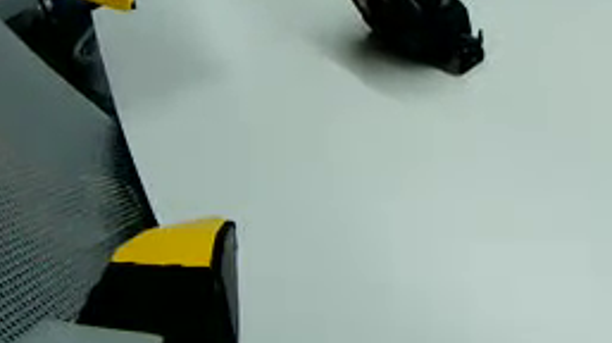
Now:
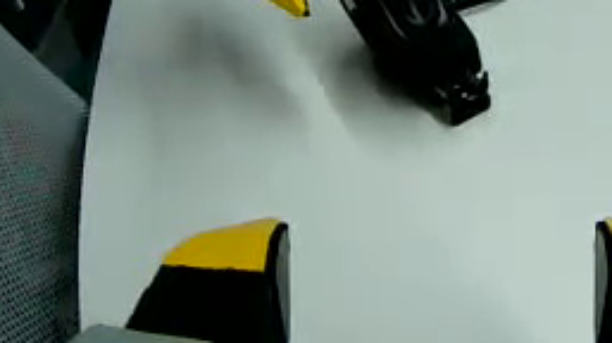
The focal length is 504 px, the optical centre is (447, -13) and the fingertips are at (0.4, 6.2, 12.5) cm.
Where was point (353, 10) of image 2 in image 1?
out of view
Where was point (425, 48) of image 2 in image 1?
[435, 16]
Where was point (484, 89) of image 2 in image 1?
[480, 44]
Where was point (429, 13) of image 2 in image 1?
out of view
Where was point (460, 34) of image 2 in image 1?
[456, 8]
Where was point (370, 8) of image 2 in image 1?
out of view
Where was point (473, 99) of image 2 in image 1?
[474, 52]
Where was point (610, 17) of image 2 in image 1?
out of view
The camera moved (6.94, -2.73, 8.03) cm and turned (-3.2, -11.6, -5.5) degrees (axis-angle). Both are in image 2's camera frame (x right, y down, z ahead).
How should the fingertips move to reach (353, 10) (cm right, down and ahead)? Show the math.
Match in image 1: out of view, so can't triangulate
Estimated depth ≈ 26.6 cm
Right of the camera = (x - centre x) * depth / focal length = (353 - 447) * 26.6 / 504 = -5.0 cm
Down from the camera = (y - centre y) * depth / focal length = (10 - (-13)) * 26.6 / 504 = 1.2 cm
From the fingertips = (right, down, depth) - fingertips = (-5.0, 1.2, 26.6) - (0.4, 6.2, 12.5) = (-5.4, -5.0, 14.1) cm
Between the fingers? no
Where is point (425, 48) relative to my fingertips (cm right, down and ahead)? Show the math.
Match in image 1: (435, 16)
Lens distortion: small
Corrected for the turn = (435, 16) rotated by (3.2, 11.6, 5.5) degrees = (536, -8)
Parallax in x = 536 - 425 = 111 px
Pixels from centre = 536 - 447 = 89 px
Depth = (focal length * move right - pixels from centre * move ahead) / parallax = (504 * 6.94 - 89 * 8.03) / 111 = (3497.76 - 714.67) / 111 = 2783.09 / 111 = 25.1 cm
Right of the camera = (x - centre x) * depth / focal length = (425 - 447) * 25.1 / 504 = -1.1 cm
Down from the camera = (y - centre y) * depth / focal length = (48 - (-13)) * 25.1 / 504 = 3.0 cm
From the fingertips = (right, down, depth) - fingertips = (-1.1, 3.0, 25.1) - (0.4, 6.2, 12.5) = (-1.5, -3.2, 12.6) cm
Between the fingers? no
